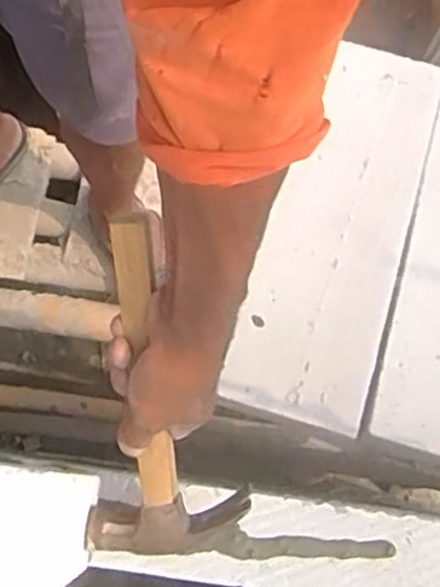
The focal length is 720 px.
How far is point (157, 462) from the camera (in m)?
0.48
